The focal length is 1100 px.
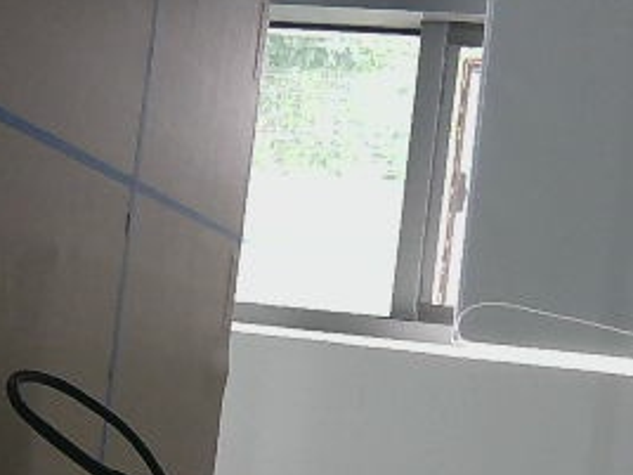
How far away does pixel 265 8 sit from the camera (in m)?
1.51

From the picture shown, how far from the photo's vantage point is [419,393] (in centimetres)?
250.6

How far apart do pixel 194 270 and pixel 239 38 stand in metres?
0.31

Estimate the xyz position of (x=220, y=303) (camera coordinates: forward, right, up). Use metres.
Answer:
(1.436, -0.125, -0.087)

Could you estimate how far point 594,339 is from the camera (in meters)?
2.42

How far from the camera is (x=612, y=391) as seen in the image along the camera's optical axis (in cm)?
238.9

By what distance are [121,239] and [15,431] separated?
254 millimetres

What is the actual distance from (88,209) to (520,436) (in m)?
1.62

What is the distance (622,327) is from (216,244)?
130.4 cm

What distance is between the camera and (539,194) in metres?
2.48

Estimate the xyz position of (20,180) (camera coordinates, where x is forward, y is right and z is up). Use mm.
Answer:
(899, -239, 45)

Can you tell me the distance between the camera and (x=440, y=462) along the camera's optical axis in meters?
2.47

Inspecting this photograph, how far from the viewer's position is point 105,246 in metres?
1.07

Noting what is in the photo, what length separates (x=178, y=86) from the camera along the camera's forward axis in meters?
1.22

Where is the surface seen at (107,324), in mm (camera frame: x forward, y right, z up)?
(1090, -208, -87)

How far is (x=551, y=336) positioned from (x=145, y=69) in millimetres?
1531

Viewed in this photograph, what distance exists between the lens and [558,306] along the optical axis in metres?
2.44
